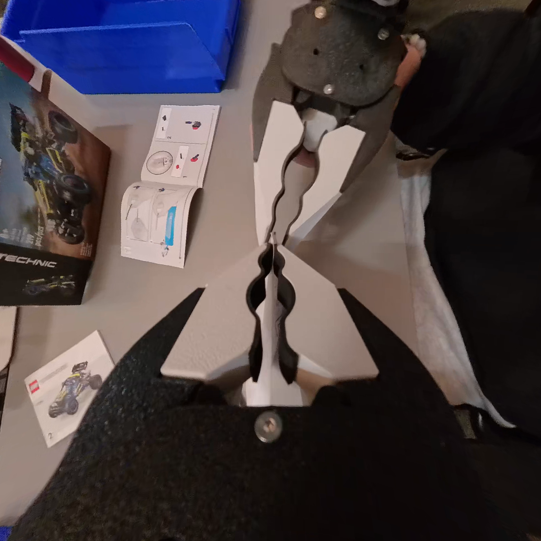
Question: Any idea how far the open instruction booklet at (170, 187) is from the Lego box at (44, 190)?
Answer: ~14.4cm

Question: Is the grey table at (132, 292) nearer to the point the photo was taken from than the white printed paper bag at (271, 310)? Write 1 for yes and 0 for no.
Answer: 0

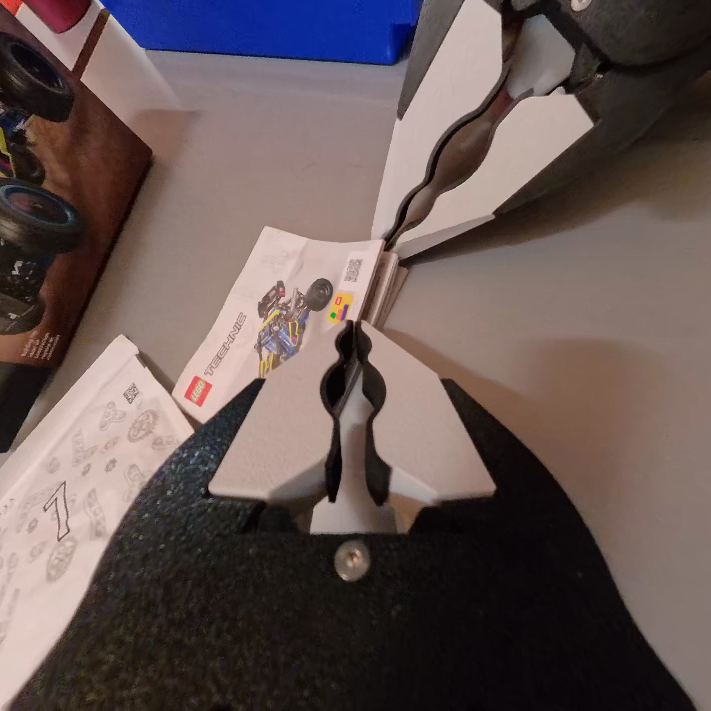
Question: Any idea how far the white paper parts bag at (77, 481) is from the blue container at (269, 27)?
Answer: ~33.2cm

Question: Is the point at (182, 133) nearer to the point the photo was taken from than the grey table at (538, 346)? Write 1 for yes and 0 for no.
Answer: 0

